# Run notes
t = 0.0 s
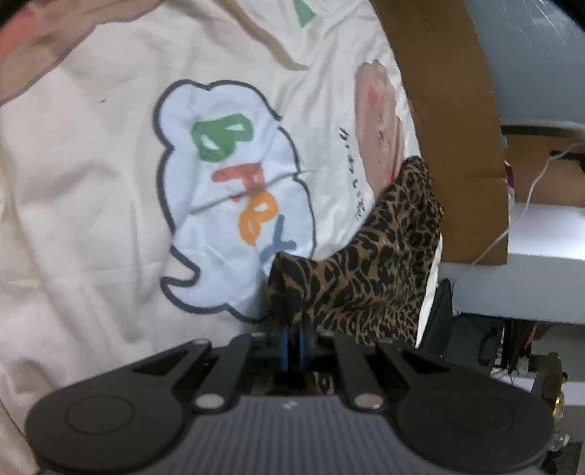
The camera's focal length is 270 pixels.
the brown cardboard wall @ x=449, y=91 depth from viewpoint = 0.454 meters.
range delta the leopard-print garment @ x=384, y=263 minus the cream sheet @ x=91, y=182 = 0.179 meters.
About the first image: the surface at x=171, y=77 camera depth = 0.115 meters.
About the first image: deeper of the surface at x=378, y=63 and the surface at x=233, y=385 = The surface at x=378, y=63.
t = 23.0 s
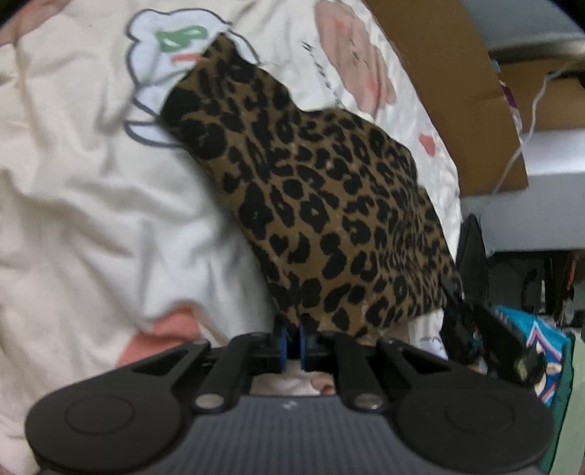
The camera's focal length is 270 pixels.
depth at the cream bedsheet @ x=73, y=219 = 0.098 meters.
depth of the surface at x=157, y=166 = 0.133 meters.
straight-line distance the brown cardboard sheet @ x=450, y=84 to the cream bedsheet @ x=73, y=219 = 0.704 meters.
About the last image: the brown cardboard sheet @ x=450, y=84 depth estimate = 0.451 meters.
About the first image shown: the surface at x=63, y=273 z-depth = 0.081 meters.
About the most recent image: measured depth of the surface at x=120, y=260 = 0.119 meters.
